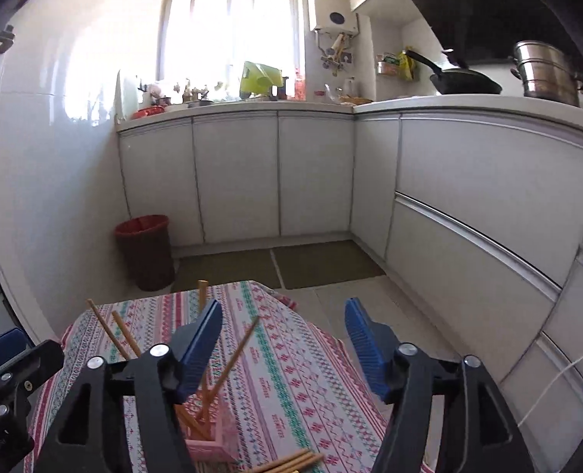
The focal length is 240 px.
[request] I want to know how far the spot at pixel [193, 190] is from the camera. Use cm.
[reply] roughly 108.4 cm
[request] Estimate depth: the spot at pixel [293, 256]. Use cm.
[reply] roughly 125.9 cm
[request] I want to know how far the spot at pixel [250, 156] is from the spot at pixel [193, 190]. Use cm.
[reply] roughly 32.5 cm
[request] What is the depth value of the spot at pixel [442, 335] in cm?
[reply] roughly 68.3 cm
